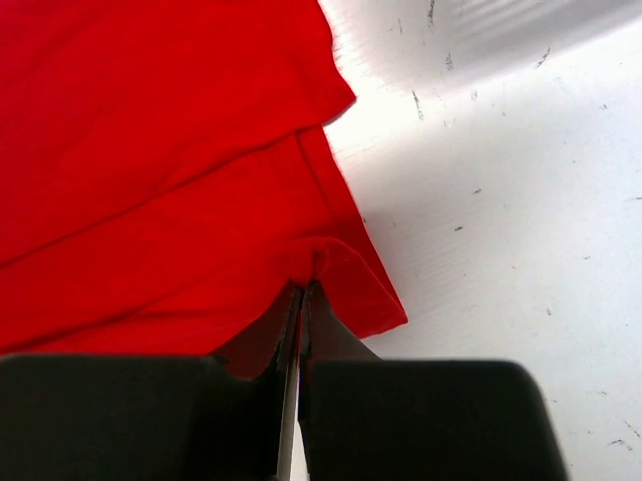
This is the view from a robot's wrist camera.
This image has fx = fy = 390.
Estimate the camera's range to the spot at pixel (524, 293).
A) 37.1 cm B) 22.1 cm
B
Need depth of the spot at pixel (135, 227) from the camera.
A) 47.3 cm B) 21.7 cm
B
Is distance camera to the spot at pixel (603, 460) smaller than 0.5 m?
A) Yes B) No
A
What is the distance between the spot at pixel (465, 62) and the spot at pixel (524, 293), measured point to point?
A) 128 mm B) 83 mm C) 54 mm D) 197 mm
A
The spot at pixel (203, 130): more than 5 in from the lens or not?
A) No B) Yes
B
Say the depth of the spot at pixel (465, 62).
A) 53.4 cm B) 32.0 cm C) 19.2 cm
C
